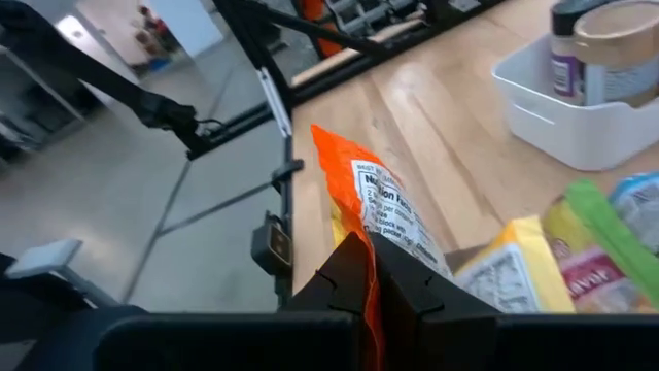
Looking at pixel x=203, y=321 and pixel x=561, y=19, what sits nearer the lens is pixel x=203, y=321.
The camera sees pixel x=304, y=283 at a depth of 38 centimeters.
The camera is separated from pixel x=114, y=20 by 469 centimeters.
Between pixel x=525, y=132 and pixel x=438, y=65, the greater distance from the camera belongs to pixel x=438, y=65.
